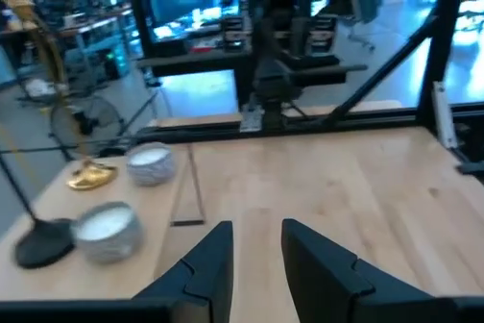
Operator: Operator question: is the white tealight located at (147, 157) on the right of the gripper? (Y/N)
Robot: N.
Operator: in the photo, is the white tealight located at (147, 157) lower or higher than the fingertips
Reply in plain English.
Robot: In the photo, the white tealight located at (147, 157) appears higher than the fingertips.
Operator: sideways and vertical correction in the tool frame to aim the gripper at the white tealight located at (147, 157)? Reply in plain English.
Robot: Aligning the claw with the white tealight located at (147, 157) in the tool frame takes 111 millimetres left and 57 millimetres down.
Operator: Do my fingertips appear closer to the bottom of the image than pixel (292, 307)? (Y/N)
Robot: N.
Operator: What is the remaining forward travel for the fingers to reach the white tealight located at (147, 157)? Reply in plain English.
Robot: The white tealight located at (147, 157) lies ahead of the gripper tips, along the gripper axis, by 284 millimetres.
